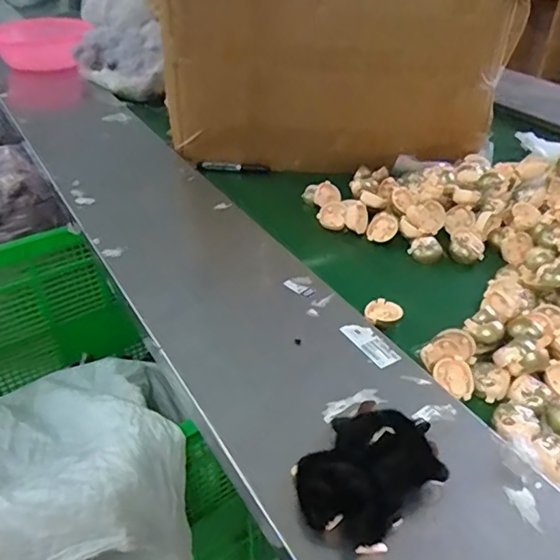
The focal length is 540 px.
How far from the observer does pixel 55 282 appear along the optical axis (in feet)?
3.886

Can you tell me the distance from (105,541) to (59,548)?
51 mm

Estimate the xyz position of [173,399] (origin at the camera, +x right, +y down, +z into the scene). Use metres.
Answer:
(-0.225, 0.252, 1.130)

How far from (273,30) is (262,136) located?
0.636 ft

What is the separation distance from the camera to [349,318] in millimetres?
670

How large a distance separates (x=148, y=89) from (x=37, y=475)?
0.948 metres

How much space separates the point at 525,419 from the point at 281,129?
0.709 meters

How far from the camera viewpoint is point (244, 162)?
1062 mm

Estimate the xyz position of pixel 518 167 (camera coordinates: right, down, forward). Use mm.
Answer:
(414, -195, 924)

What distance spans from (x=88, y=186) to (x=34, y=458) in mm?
455

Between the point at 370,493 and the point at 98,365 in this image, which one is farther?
the point at 98,365

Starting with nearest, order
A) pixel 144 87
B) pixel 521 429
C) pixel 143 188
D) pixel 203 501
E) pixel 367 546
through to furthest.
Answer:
pixel 367 546, pixel 521 429, pixel 203 501, pixel 143 188, pixel 144 87

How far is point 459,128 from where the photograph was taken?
1.006 m

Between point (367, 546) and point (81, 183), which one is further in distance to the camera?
point (81, 183)

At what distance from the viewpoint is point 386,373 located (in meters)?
0.593

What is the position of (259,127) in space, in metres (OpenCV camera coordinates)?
(-0.039, -0.295, 1.047)

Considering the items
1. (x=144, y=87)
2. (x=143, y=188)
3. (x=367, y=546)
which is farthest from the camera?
(x=144, y=87)

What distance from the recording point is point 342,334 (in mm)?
643

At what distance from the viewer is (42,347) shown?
1.251 meters

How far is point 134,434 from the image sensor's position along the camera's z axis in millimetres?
729

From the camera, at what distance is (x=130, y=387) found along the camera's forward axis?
91.6 centimetres

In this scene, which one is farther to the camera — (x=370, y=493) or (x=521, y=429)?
(x=521, y=429)

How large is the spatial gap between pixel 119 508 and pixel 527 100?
49.83 inches
